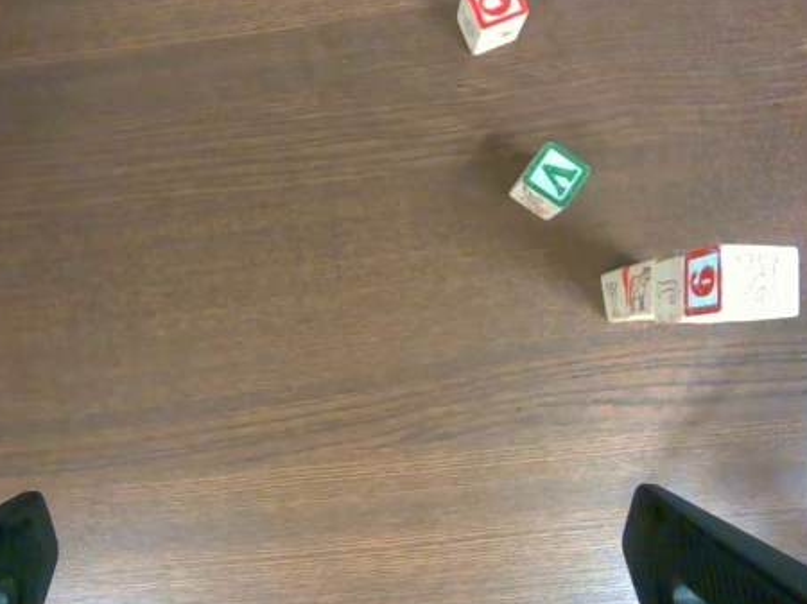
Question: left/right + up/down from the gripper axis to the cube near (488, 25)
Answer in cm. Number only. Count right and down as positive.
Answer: 8.5, -7.5

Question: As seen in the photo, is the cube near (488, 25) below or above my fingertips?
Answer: above

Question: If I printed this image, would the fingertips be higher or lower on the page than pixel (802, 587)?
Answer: higher

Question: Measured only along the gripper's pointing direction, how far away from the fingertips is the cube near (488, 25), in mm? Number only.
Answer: 311

